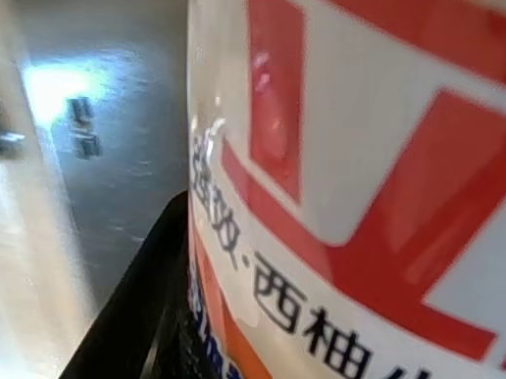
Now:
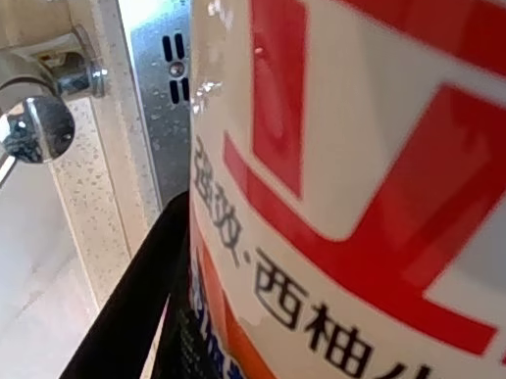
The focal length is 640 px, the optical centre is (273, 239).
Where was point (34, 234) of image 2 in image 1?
out of view
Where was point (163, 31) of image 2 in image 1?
[72, 96]
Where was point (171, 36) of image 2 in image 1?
[79, 99]
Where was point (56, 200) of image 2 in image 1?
out of view
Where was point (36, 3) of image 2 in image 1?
out of view
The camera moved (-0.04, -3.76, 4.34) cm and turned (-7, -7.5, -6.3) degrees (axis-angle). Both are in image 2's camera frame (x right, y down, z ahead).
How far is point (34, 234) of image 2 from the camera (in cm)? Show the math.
Same point in image 1: out of view, so can't triangulate
Depth by eye ≈ 58.2 cm
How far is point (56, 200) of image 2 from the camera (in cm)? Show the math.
Same point in image 1: out of view, so can't triangulate
Depth by eye ≈ 57.1 cm
